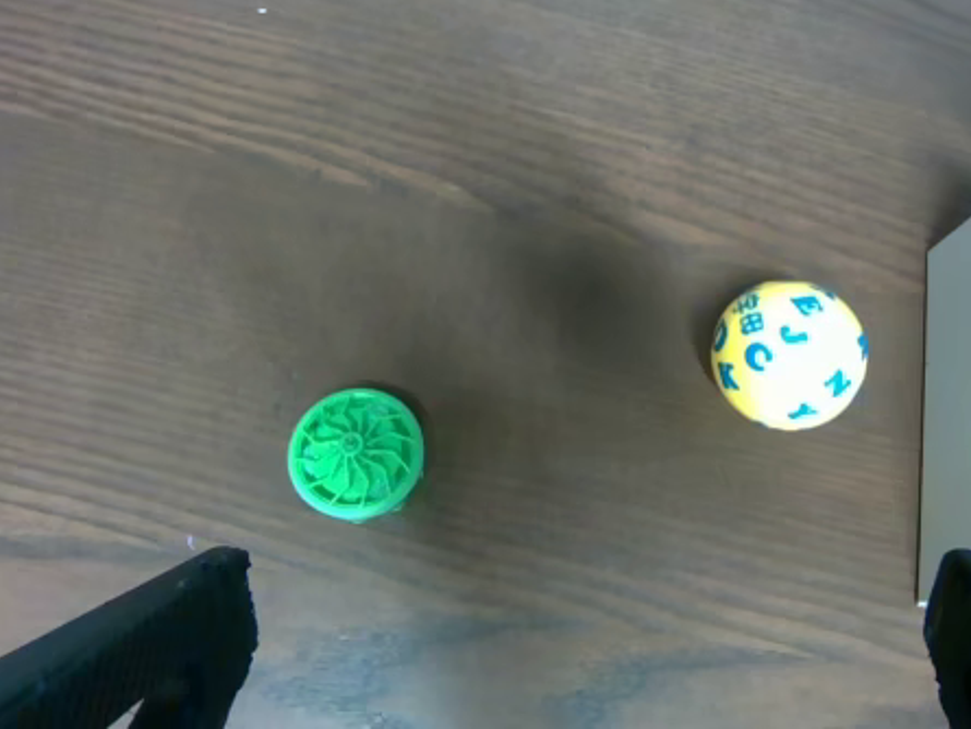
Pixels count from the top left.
The z-distance from the camera to the small green ridged disc seen at <354, 459> is 28 centimeters.
In reality, the yellow ball seen at <786, 337> is 6 centimeters wide.
Width-wise, the small green ridged disc seen at <354, 459> comes in at 5 centimeters.
